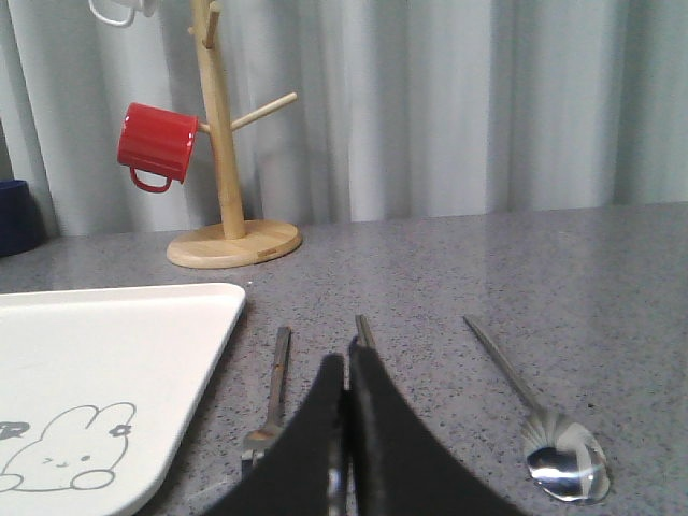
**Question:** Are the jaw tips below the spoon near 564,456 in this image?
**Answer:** no

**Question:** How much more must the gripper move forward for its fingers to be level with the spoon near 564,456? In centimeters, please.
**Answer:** 9.8

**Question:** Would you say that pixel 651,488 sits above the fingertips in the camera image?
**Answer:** no

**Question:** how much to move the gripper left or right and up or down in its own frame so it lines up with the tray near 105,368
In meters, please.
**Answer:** left: 0.163, then down: 0.133

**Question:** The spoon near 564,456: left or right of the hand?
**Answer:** right

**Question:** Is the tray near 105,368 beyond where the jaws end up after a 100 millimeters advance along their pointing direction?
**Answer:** yes

